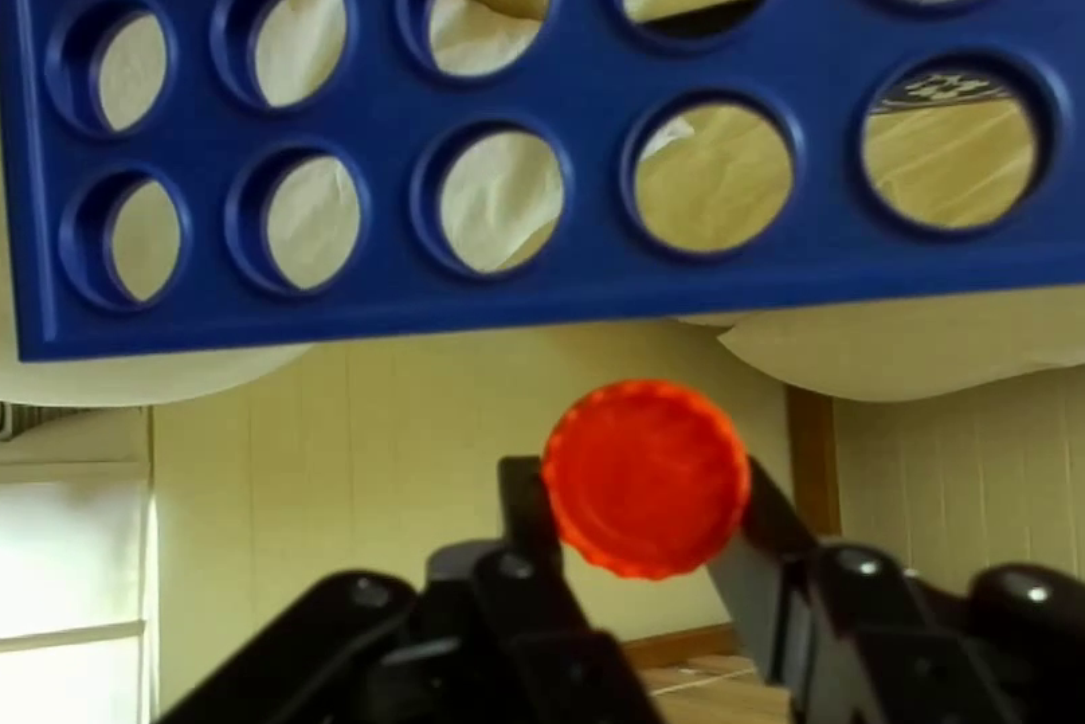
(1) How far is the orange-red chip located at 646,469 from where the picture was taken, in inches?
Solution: 5.9 inches
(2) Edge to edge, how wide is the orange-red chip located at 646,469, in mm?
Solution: 31 millimetres
